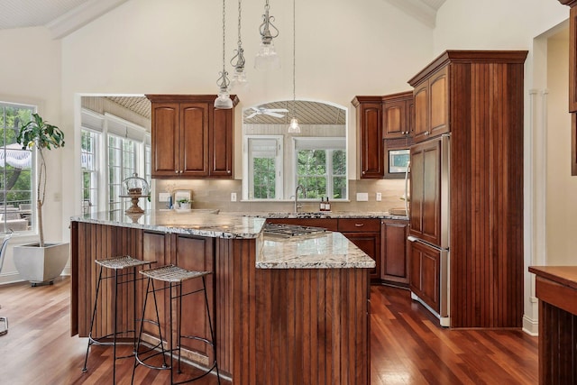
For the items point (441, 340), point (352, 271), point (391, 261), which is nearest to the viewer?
point (352, 271)

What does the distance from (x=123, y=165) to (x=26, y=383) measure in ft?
19.1

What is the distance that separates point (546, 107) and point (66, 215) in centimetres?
582

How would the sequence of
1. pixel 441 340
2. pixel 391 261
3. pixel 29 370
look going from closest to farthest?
pixel 29 370 < pixel 441 340 < pixel 391 261

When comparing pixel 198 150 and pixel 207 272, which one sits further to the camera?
pixel 198 150

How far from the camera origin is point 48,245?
505cm

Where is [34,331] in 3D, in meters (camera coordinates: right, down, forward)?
(-2.20, 1.20, 3.36)

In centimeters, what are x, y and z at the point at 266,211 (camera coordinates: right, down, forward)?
(-32, 27, 554)

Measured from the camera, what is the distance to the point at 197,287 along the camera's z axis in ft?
8.64

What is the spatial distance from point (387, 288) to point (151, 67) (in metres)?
4.41

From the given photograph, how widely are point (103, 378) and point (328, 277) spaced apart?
65.8 inches

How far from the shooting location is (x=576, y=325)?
6.36 ft

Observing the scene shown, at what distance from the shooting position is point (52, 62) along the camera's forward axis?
5.39m

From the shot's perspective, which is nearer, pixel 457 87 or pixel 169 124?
pixel 457 87

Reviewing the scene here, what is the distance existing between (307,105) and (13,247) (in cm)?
613

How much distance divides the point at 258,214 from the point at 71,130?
9.53ft

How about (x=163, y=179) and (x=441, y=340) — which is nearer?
(x=441, y=340)

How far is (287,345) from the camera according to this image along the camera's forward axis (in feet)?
7.06

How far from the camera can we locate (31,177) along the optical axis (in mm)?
5254

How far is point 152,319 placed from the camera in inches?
116

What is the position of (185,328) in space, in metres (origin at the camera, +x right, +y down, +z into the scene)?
(-0.72, 0.95, 2.70)

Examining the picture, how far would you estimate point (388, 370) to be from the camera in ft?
8.71

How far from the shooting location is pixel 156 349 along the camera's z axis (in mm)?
2963
